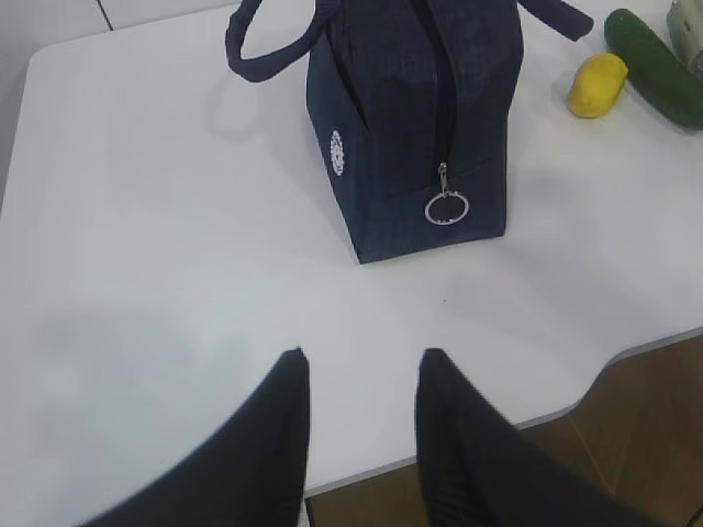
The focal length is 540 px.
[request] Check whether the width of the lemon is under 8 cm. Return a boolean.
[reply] True
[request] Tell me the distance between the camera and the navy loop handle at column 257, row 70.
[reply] Roughly 36.9 cm.
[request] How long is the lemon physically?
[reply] Roughly 6.0 cm.
